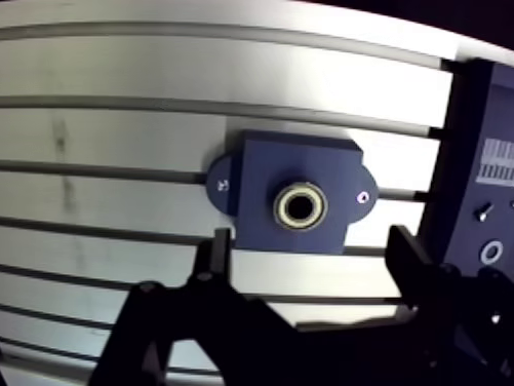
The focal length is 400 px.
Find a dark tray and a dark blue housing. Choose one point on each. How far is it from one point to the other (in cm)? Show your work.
Dark tray: pixel (456, 154), depth ≈ 25.1 cm
Dark blue housing: pixel (262, 169), depth ≈ 23.9 cm
Gap in the image plane ≈ 14.2 cm
Depth gap = 25.1 - 23.9 = 1.2 cm
Total distance = √(gap in the image plane² + depth gap²) = √(14.2² + 1.2²) = 14.3 cm
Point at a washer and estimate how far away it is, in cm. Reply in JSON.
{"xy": [492, 251], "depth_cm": 28.9}
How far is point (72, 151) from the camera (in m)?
0.259
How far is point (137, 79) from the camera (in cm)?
24.0
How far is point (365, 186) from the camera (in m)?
0.261
